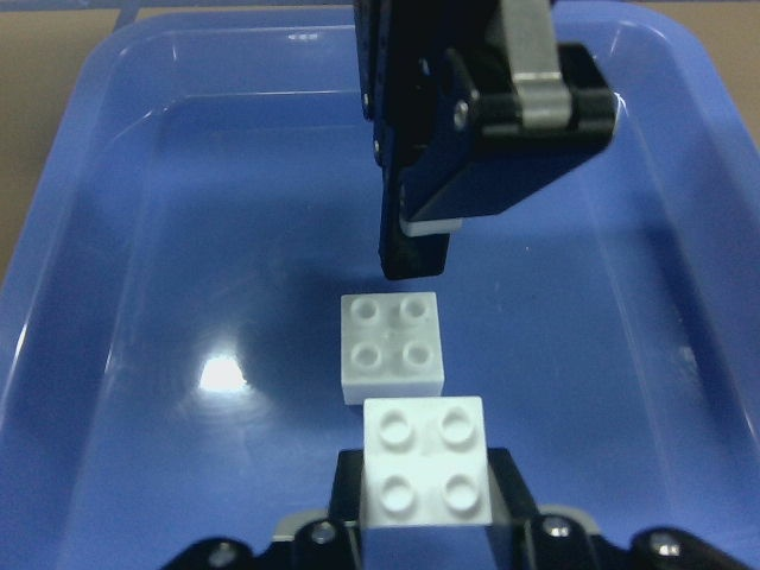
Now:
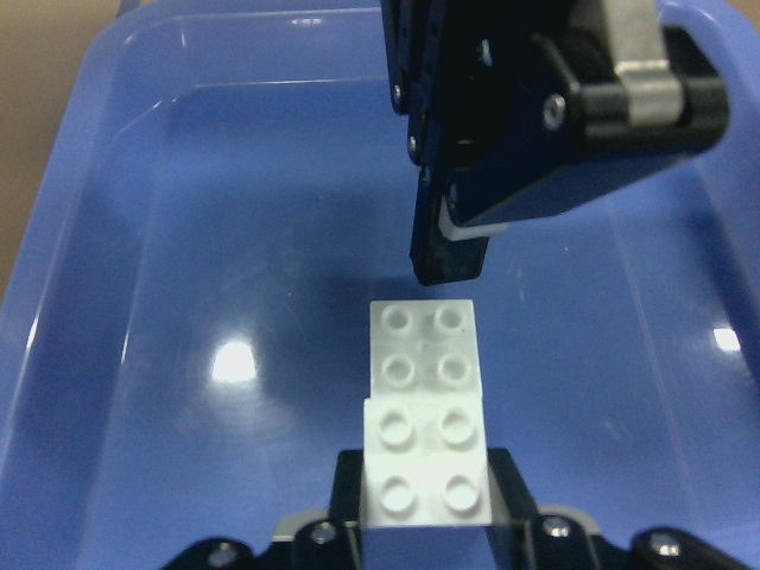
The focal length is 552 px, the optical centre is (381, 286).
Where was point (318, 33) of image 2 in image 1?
[302, 48]
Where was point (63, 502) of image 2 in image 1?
[51, 501]
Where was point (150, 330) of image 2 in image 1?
[138, 334]
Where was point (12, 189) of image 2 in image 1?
[4, 196]
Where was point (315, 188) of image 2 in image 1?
[301, 196]
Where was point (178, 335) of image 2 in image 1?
[166, 338]
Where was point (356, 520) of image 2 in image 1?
on the gripper
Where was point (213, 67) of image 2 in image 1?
[202, 78]
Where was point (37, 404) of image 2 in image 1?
[26, 404]
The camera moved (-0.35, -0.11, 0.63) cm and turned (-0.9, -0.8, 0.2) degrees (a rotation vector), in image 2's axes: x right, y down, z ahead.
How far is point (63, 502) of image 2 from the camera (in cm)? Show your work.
Same point in image 1: (51, 501)
Lens distortion: small
With the camera's turn undone = (51, 501) rotated by (0.9, 0.8, -0.2) degrees = (64, 490)
Parallax in y = 490 − 502 = -12 px
Pixels from centre = 490 − 286 = 204 px
Depth = (focal length × move down − pixels from centre × move ahead) ÷ parallax = (552 × (-0.11) − 204 × 0.63) ÷ (-12) = (-60.72 − 128.52) ÷ (-12) = -189.24 ÷ (-12) = 15.8 cm
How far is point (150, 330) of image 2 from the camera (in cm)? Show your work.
Same point in image 1: (138, 334)
Lens distortion: small
With the camera's turn undone = (138, 334) rotated by (0.9, 0.8, -0.2) degrees = (148, 326)
Parallax in y = 326 − 330 = -4 px, too small to triangulate
Estimated depth ≈ 19.1 cm
